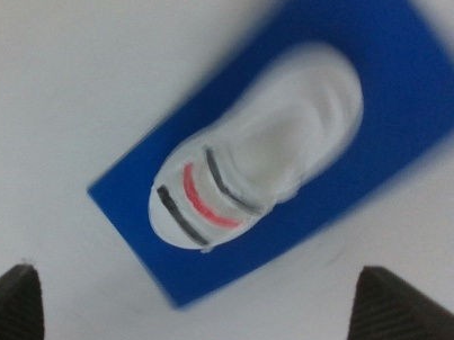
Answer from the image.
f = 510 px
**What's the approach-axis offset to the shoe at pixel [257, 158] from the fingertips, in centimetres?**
12.0

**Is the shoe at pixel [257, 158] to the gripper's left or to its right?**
right

